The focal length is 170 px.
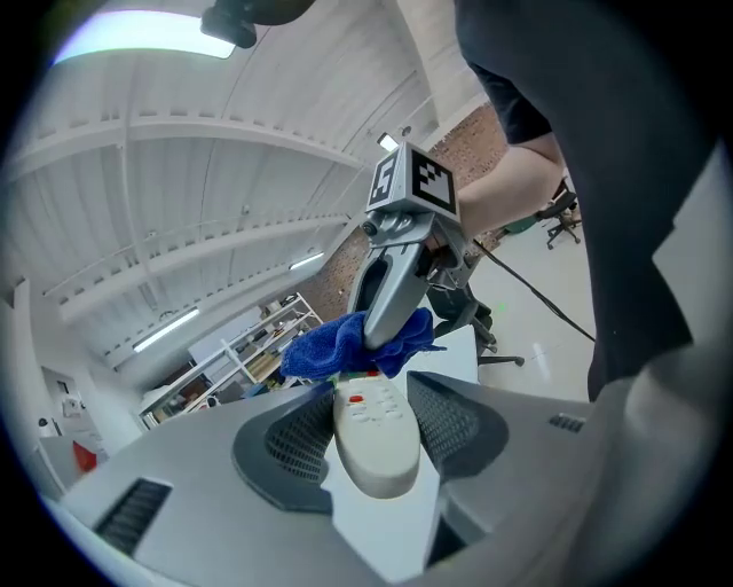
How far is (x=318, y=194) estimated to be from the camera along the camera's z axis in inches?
111.24

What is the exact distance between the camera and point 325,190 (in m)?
2.888

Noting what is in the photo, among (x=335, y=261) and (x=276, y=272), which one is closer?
(x=276, y=272)

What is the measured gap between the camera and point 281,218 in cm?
263.1

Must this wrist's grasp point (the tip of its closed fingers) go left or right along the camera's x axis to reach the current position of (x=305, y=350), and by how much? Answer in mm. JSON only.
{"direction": "left", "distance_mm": 57}

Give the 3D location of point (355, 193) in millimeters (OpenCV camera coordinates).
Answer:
(-317, -2266, 3736)

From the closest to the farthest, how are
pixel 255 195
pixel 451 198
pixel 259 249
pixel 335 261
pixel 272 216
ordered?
pixel 451 198 < pixel 255 195 < pixel 272 216 < pixel 259 249 < pixel 335 261

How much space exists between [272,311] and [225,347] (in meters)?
1.173

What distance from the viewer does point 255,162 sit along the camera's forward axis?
4.686ft

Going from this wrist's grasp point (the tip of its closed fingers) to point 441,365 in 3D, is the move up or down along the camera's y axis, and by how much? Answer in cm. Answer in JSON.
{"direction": "down", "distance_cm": 22.1}

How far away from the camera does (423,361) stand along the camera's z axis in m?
0.667

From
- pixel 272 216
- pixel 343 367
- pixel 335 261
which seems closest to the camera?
pixel 343 367

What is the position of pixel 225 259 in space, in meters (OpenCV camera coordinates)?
(-2.327, -0.490, 2.306)

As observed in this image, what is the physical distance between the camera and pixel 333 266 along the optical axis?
544.0cm

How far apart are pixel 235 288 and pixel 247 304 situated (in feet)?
1.718

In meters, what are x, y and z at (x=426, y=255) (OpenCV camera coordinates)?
(0.052, -0.032, 0.152)

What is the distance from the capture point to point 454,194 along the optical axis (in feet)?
0.481

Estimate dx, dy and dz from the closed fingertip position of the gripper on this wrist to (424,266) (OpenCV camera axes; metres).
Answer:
(0.042, -0.075, 0.043)

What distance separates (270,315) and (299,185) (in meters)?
2.519

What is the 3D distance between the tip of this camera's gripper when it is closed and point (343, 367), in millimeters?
31

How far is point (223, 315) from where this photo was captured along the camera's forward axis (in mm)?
2966

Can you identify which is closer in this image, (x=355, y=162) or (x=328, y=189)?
(x=355, y=162)

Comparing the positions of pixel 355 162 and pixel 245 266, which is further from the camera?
pixel 245 266

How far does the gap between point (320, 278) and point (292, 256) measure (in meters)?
1.742

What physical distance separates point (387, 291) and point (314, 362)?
3.17 inches

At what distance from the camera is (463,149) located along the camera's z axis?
8.575ft

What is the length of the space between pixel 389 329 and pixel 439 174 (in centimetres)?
15.1
